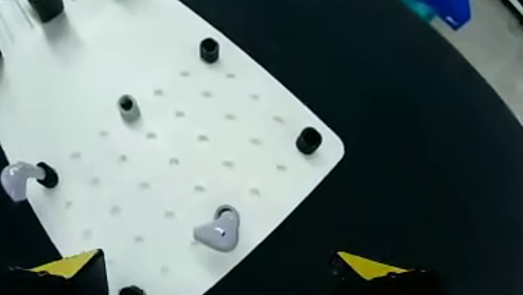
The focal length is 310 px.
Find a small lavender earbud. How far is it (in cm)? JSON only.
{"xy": [215, 230], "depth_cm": 11.6}
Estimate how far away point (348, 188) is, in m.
0.16
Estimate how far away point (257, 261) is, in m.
0.15
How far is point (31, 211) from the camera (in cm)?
15.1
